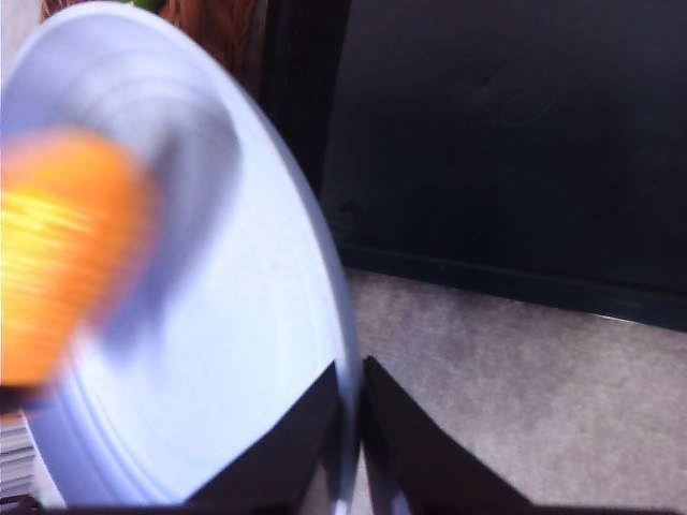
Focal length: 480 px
Work out how far the spot at (100, 337) is from the camera's viewpoint. (in centimeters) Tell me briefly. 20.5 centimetres.
Could you check if the spot at (634, 253) is closer to the camera than 8 centimetres? No
Which is nearest the camera out of the spot at (209, 458) and the spot at (63, 429)? Tell me briefly. The spot at (209, 458) is the nearer one.
Need depth of the spot at (34, 259) from the camera. (in centimeters) Tell me briefly. Depth: 15.5 centimetres.
Along the viewing direction, how far away is the spot at (128, 78) in centimeters? Tell me briefly. It's about 15.5 centimetres away.
